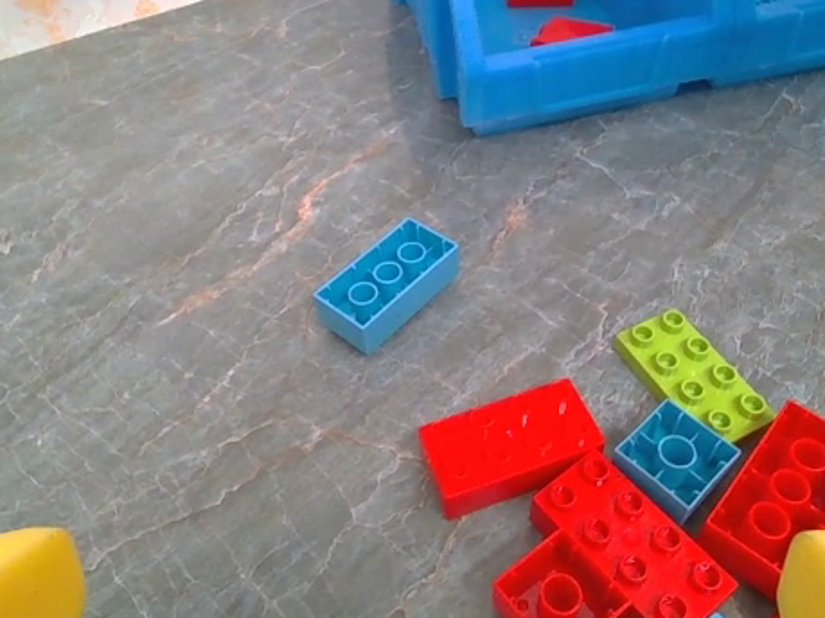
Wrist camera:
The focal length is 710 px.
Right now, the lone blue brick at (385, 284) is 22.4 centimetres from the gripper tips.
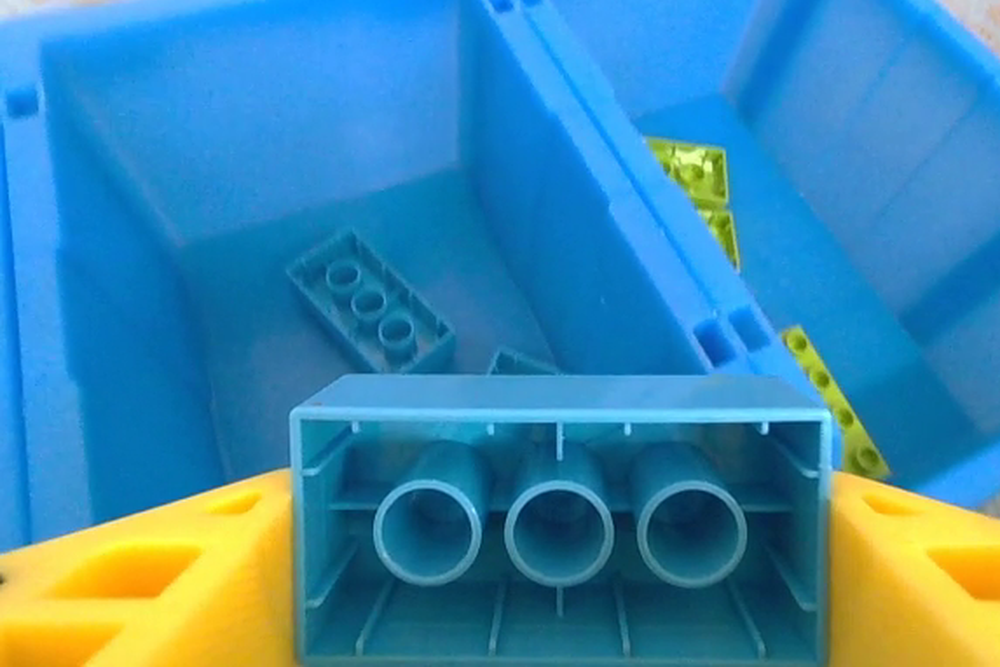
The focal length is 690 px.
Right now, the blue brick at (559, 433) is 1.8 centimetres from the gripper tips.
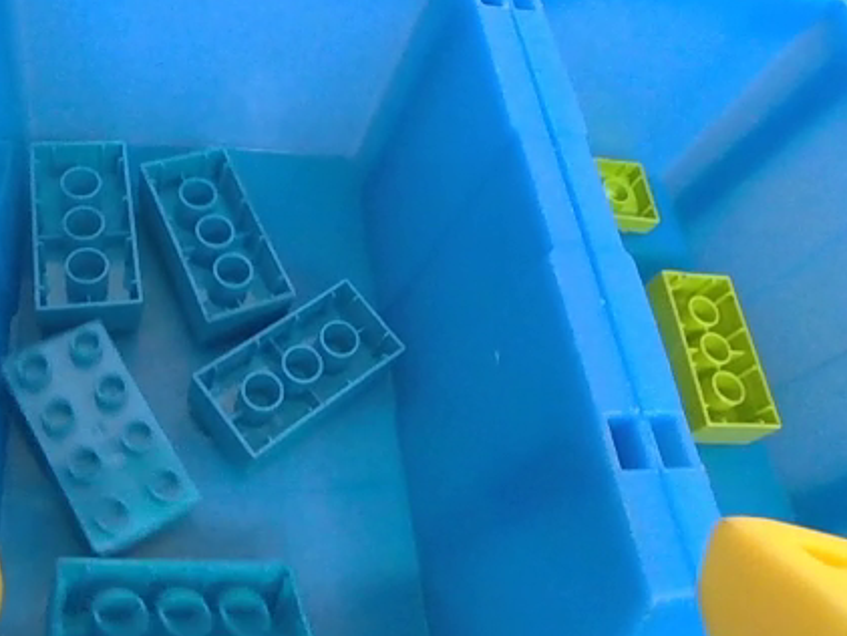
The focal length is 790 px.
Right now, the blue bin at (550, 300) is 10.6 centimetres from the gripper tips.
